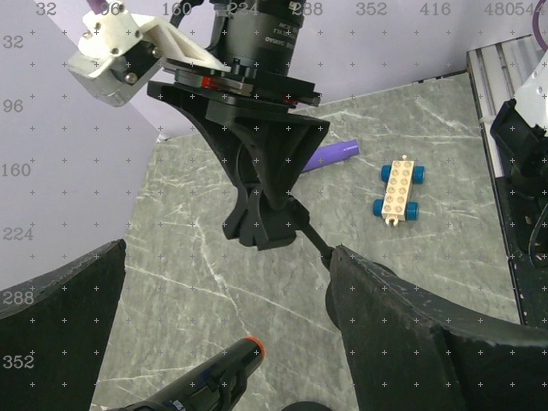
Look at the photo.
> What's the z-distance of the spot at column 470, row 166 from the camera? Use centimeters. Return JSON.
{"result_cm": 58.2}
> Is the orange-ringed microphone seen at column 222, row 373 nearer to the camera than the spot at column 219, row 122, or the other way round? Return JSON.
{"result": "spot at column 219, row 122"}
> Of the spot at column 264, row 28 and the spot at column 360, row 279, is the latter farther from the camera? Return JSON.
{"result": false}
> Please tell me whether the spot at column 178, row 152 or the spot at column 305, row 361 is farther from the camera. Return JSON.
{"result": "spot at column 178, row 152"}
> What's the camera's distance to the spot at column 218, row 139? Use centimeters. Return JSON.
{"result_cm": 28.7}
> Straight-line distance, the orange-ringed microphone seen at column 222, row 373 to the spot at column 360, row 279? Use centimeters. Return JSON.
{"result_cm": 21.2}
